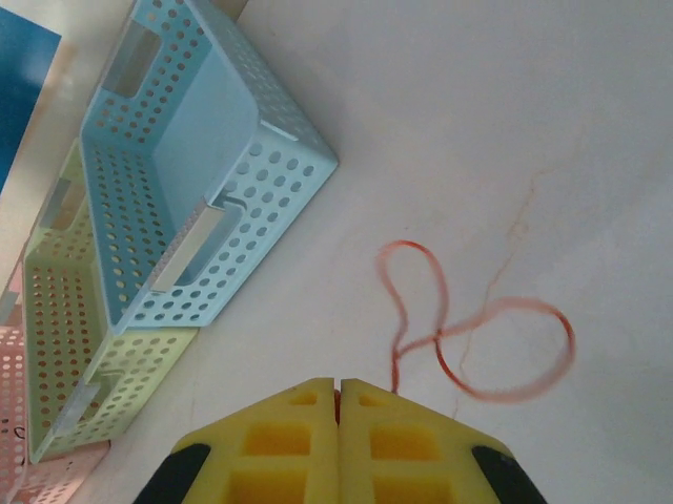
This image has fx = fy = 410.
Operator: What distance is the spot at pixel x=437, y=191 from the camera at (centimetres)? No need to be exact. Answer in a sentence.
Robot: The spot at pixel x=437, y=191 lies at roughly 24 centimetres from the camera.
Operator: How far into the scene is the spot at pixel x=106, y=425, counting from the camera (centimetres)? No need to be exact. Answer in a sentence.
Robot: In this image, the depth of the spot at pixel x=106, y=425 is roughly 41 centimetres.
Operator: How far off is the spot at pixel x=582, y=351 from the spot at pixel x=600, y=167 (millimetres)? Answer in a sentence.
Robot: The straight-line distance between the spot at pixel x=600, y=167 and the spot at pixel x=582, y=351 is 82 millimetres.
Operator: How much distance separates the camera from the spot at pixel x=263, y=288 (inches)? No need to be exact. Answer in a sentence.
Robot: Relative to the camera, the spot at pixel x=263, y=288 sits at a depth of 13 inches.
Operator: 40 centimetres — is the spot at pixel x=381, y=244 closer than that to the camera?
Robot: yes
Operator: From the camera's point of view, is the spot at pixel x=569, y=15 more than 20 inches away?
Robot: no
